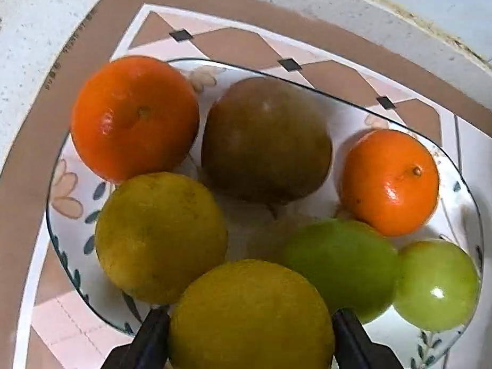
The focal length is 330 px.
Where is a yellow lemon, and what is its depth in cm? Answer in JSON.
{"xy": [250, 341], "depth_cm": 9.4}
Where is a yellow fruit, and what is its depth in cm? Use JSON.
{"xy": [159, 229], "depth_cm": 12.0}
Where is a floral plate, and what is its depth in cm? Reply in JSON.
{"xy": [457, 186], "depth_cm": 20.1}
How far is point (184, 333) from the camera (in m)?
0.100
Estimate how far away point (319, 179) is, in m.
0.152
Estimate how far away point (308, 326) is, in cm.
9.9
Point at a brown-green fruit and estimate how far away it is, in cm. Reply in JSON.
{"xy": [266, 139], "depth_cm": 13.1}
